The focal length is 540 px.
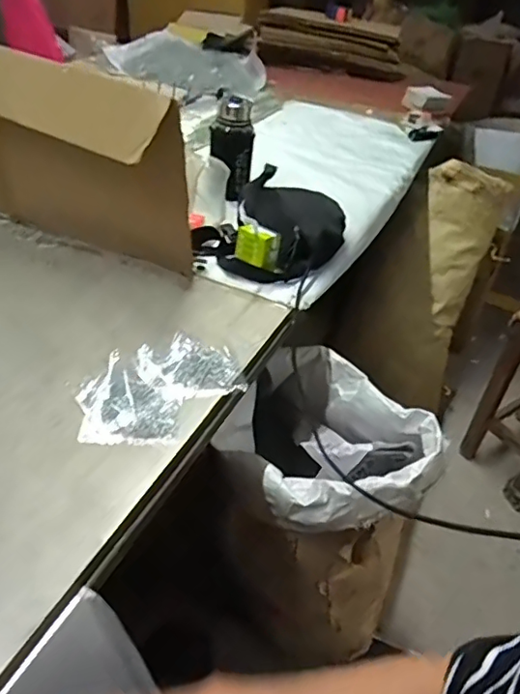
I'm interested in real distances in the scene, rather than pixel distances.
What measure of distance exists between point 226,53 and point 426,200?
1.039 meters

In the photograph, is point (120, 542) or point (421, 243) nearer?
point (120, 542)

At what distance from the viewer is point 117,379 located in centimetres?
60.4

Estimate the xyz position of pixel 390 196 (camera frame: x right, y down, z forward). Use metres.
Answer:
(0.289, -0.332, 1.195)

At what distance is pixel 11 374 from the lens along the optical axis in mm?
619

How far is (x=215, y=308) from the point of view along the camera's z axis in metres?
0.738

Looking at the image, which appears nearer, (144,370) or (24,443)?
(24,443)

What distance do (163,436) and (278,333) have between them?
24.8 centimetres

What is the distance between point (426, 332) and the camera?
1.644m

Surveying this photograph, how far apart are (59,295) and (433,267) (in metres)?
1.176

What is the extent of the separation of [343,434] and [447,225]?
38.09 inches

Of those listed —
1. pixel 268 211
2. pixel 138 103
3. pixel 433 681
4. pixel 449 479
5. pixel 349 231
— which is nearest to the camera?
pixel 433 681

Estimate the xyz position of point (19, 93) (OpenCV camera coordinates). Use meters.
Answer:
(-0.326, -0.344, 0.734)

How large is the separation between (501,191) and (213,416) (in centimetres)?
134.8

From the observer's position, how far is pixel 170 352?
0.658 m

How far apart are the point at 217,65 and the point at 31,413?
72.86 inches

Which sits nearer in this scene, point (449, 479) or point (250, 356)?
point (250, 356)

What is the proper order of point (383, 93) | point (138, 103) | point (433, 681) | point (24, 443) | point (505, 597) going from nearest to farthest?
point (433, 681)
point (24, 443)
point (138, 103)
point (505, 597)
point (383, 93)

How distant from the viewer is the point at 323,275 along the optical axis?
2.850 feet

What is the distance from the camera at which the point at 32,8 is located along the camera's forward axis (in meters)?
0.885

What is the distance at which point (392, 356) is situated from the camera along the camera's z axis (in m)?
1.590

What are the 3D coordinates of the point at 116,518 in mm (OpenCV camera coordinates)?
(-130, 155, 490)

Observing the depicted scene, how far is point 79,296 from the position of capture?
0.767 meters
